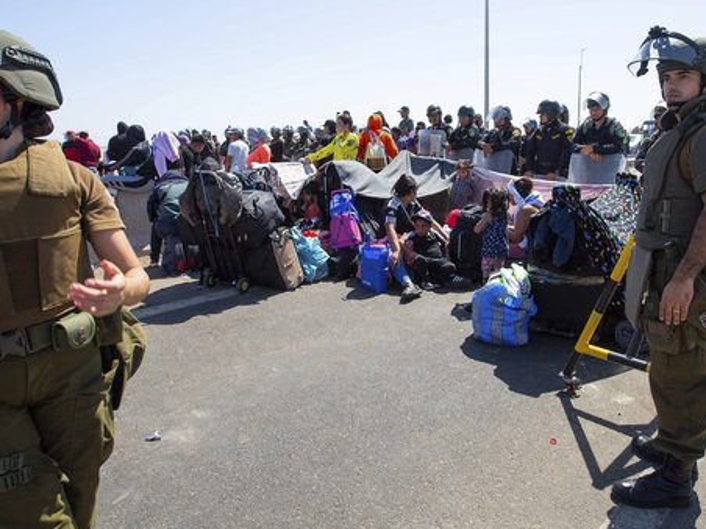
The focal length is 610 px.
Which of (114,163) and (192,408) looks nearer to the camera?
(192,408)

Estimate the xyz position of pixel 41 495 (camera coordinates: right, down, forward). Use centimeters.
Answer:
(-89, 66, 168)

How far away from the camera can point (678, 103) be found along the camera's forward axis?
2881mm

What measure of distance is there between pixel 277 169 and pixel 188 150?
4.89 feet

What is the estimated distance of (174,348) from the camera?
5.09 m

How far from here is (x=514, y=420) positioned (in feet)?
12.1

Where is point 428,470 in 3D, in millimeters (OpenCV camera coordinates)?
(390, 1070, 3160)

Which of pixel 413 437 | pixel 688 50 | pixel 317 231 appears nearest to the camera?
pixel 688 50

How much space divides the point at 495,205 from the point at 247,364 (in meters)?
3.46

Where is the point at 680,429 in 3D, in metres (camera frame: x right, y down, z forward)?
(1.47, 0.75, 2.80)

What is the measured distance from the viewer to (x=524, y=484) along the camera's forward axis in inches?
119

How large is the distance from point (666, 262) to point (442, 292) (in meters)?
3.94

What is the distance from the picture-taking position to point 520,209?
6706mm

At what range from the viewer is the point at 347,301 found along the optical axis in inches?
254

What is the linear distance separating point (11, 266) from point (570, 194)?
4250 millimetres

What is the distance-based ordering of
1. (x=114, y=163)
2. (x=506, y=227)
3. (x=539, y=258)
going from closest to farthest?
(x=539, y=258) < (x=506, y=227) < (x=114, y=163)

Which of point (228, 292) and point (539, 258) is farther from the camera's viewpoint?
point (228, 292)

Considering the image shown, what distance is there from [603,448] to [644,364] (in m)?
0.67

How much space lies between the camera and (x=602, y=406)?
387cm

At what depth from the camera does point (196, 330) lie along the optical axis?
5584mm

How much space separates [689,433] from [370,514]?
148 cm

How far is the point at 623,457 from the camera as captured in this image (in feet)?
10.8
